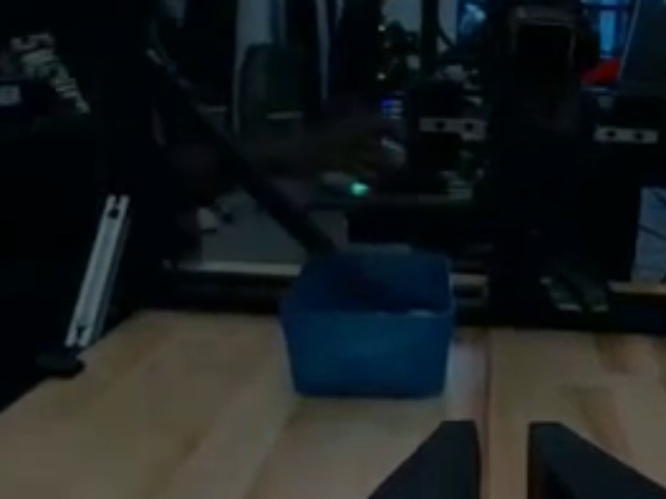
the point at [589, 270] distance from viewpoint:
78.6 cm
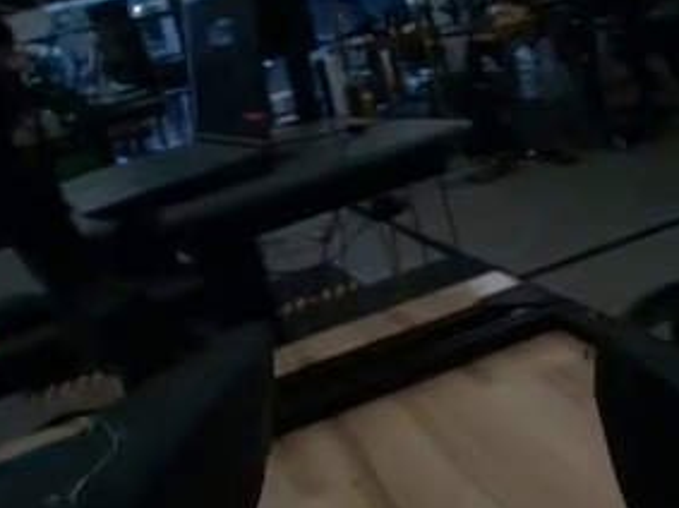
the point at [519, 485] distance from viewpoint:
53.1 cm
